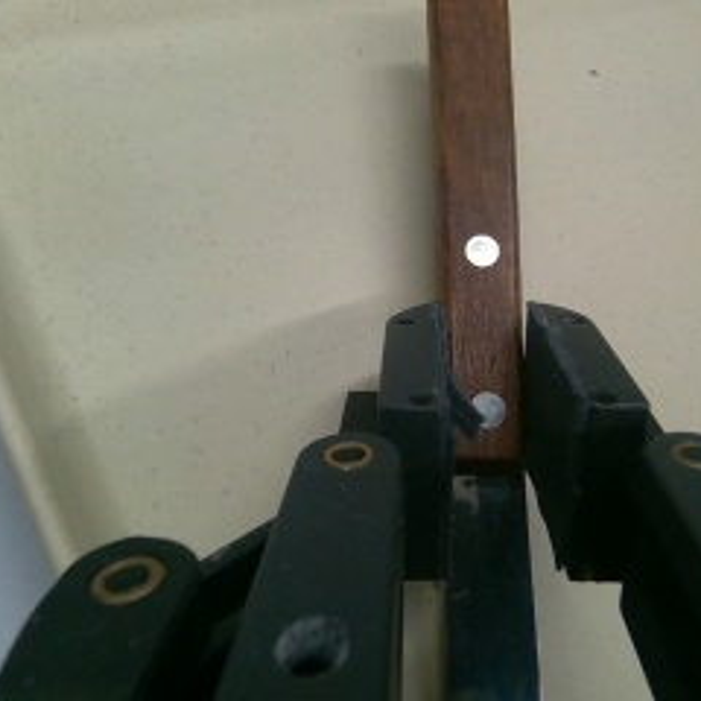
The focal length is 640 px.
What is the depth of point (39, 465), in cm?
8.8
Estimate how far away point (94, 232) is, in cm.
10.6
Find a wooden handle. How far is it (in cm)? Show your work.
Position in the image: (486, 208)
Edges: (441, 236), (514, 232)
Size in the image = √((514 − 441)² + (236 − 232)²) = 73 px
True size ≈ 1.2 cm
Distance = focal length × true size ÷ size in the image = 640 × 1.2 ÷ 73 = 10.5 cm
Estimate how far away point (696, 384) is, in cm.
13.9
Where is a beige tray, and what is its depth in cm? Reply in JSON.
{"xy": [159, 153], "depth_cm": 11.4}
